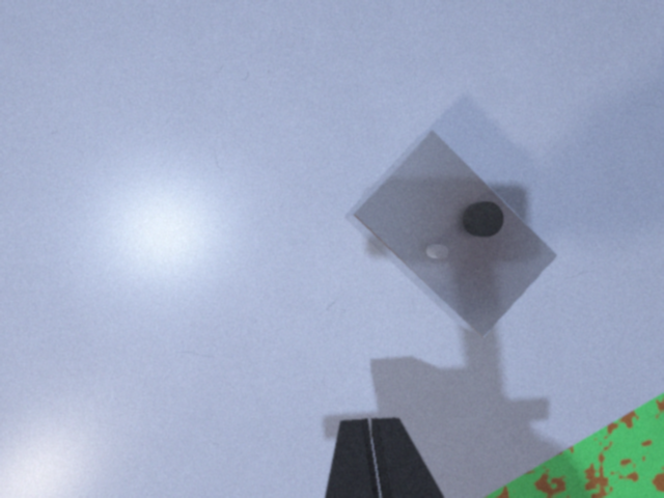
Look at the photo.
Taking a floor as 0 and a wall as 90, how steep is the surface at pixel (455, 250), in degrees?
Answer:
0
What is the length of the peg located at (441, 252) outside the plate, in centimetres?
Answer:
1.0
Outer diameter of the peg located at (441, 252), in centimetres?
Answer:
0.5
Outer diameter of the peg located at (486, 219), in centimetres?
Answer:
1.3
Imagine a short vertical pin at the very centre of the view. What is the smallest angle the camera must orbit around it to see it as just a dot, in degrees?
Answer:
6
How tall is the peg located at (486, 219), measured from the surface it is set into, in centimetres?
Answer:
0.6
